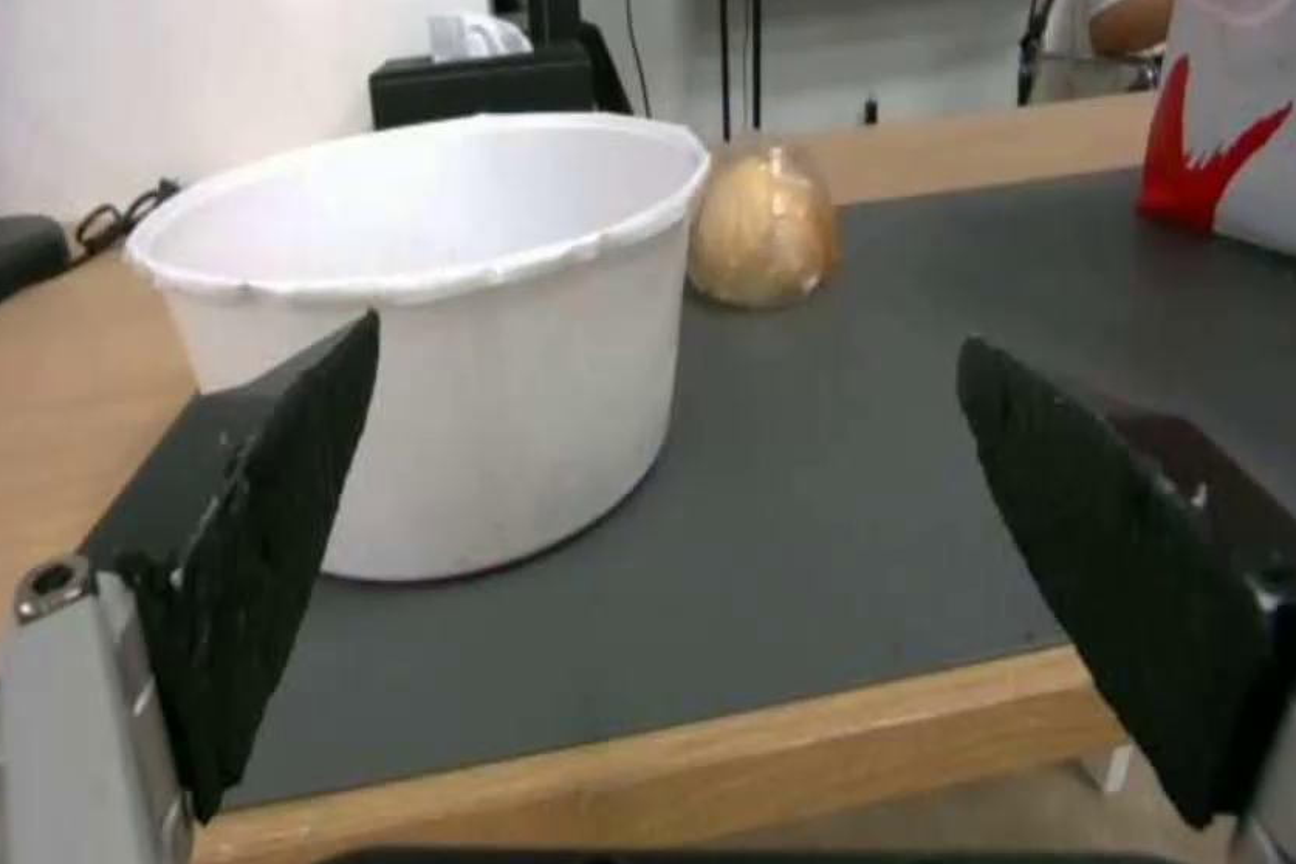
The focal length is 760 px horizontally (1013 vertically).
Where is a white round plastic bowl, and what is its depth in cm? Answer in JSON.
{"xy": [462, 318], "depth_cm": 24.0}
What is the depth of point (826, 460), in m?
0.331
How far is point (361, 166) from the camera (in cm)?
41.4
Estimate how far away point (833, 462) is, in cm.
32.9
